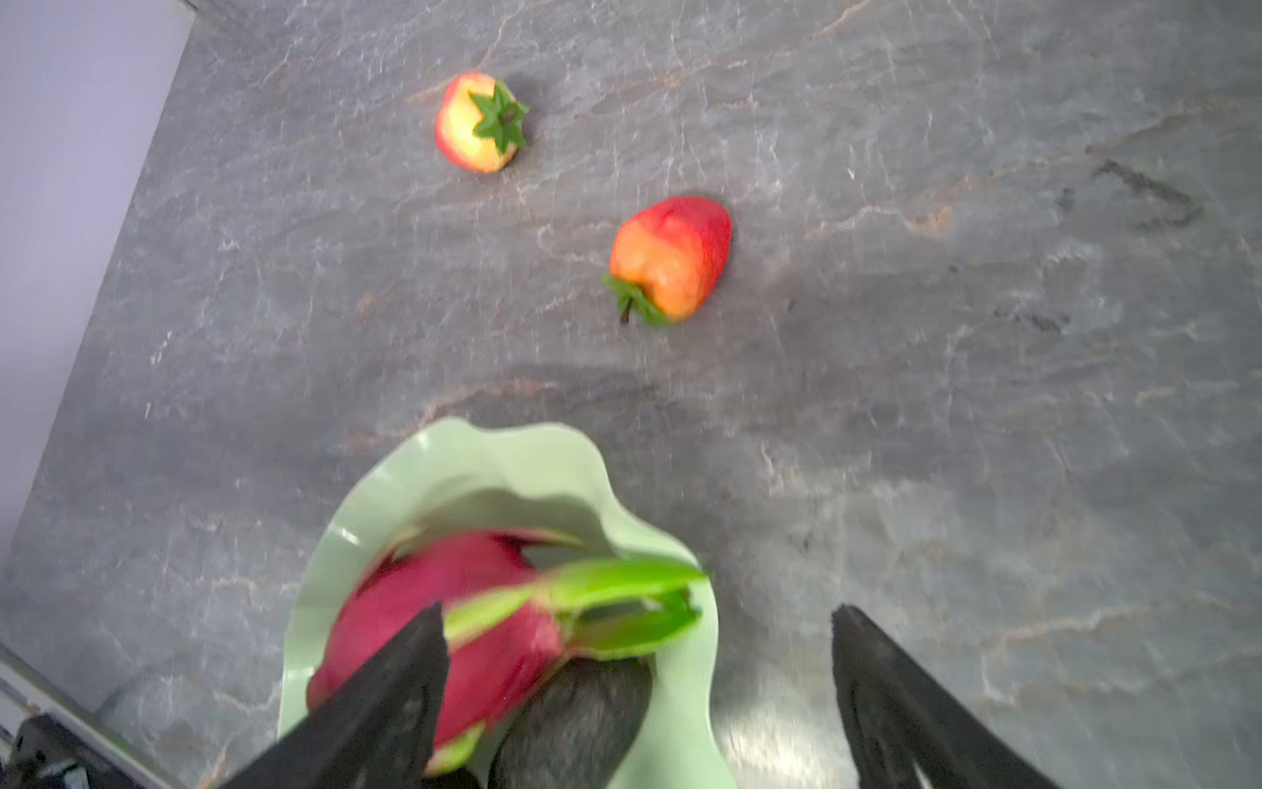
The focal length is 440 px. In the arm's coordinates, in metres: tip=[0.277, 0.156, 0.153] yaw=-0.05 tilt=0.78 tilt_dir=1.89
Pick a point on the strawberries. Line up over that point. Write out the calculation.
Strawberries: at (672, 257)
Going straight down, the gripper lands at: (703, 573)
Error right in the picture ~ -0.012 m
Error up in the picture ~ 0.133 m
Picture right, in the arm's axes = (cos(yaw), sin(yaw)) = (cos(-0.05), sin(-0.05)) = (0.999, -0.050)
Picture up, in the arm's axes = (-sin(yaw), cos(yaw)) = (0.050, 0.999)
Move = error right * picture right + error up * picture up = -0.012 * (0.999, -0.050) + 0.133 * (0.050, 0.999) = (-0.005, 0.133) m
Goal = tip + move = (0.277, 0.156) + (-0.005, 0.133) = (0.272, 0.289) m
Distance to move = sqrt((-0.005)**2 + 0.133**2) = 0.133 m
Lined up before moving (within 0.02 m)? 0.133 >= 0.02, so no
